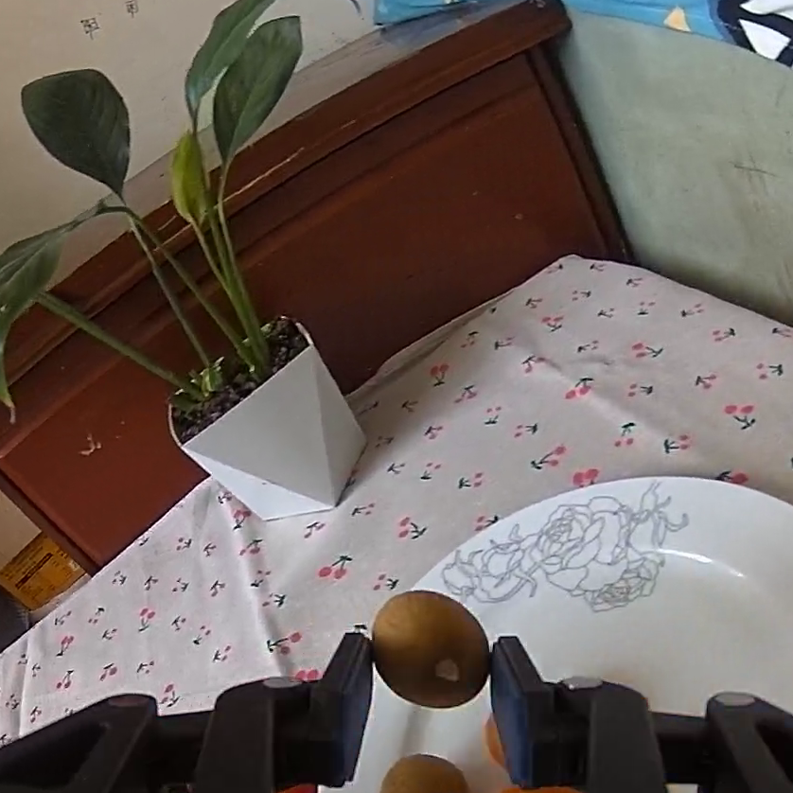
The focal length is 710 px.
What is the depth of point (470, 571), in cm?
28.9
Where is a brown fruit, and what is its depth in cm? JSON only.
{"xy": [428, 642], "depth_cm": 13.8}
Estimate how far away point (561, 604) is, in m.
0.27
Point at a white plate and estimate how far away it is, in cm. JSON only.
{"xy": [680, 590], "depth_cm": 24.3}
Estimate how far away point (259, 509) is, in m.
0.41
